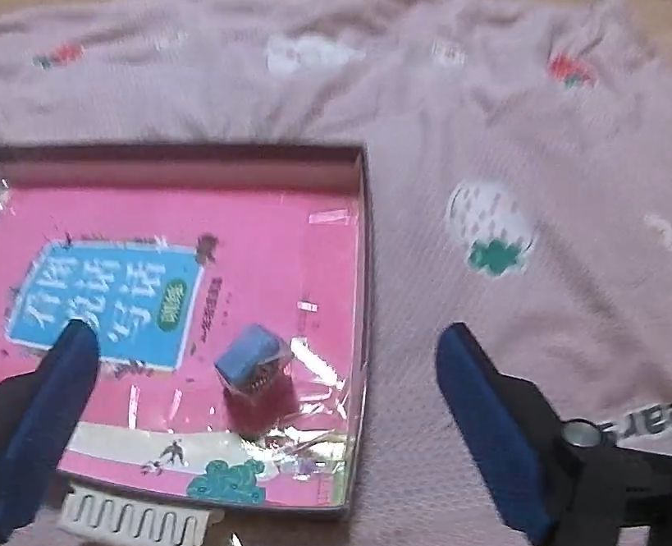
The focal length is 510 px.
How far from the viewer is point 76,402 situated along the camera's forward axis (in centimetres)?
9.4

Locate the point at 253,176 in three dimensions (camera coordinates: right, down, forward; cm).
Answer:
(-5.7, -6.7, 34.4)

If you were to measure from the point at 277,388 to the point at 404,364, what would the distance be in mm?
68

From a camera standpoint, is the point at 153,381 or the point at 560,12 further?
the point at 560,12

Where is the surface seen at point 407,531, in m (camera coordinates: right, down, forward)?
(0.036, 0.122, 0.213)

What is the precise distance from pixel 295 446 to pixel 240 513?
0.165ft

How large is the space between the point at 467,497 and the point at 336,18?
0.449 meters

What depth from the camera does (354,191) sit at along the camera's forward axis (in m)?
0.345

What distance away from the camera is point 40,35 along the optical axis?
0.508 meters

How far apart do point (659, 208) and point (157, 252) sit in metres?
0.360

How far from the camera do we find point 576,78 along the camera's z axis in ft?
1.397

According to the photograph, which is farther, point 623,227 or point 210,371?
point 623,227

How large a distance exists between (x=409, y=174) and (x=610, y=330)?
173mm

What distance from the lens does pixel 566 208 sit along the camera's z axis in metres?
0.317

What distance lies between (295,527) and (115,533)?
0.268 ft

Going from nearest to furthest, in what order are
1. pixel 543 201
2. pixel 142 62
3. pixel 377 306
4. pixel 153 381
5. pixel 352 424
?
pixel 352 424, pixel 153 381, pixel 377 306, pixel 543 201, pixel 142 62

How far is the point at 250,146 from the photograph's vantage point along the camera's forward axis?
12.97 inches

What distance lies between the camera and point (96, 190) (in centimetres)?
35.2

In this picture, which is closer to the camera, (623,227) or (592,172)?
(623,227)

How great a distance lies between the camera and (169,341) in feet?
0.912

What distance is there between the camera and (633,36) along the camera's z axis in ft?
1.530

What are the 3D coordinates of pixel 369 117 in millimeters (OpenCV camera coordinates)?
(29, -124, 395)

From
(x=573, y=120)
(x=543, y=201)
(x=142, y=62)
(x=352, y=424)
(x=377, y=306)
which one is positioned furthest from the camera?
(x=142, y=62)
